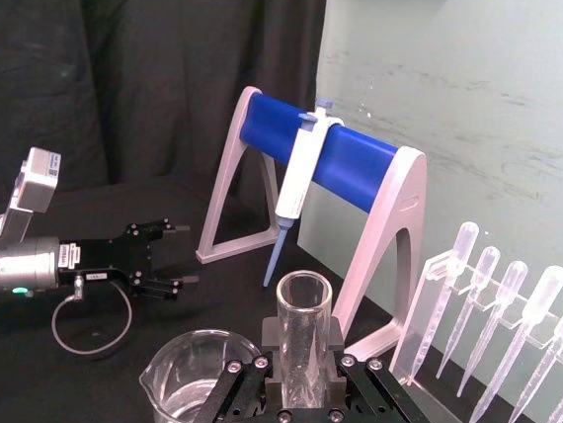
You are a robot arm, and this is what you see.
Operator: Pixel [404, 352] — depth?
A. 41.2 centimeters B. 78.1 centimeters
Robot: A
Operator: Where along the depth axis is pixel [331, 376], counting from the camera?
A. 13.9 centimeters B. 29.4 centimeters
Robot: A
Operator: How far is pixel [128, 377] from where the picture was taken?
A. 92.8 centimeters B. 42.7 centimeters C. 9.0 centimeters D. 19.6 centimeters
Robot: B
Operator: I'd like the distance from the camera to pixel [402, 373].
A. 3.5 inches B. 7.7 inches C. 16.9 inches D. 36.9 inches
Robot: C
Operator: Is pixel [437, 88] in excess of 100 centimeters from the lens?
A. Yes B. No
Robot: B
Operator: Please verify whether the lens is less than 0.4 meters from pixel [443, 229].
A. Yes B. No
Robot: B
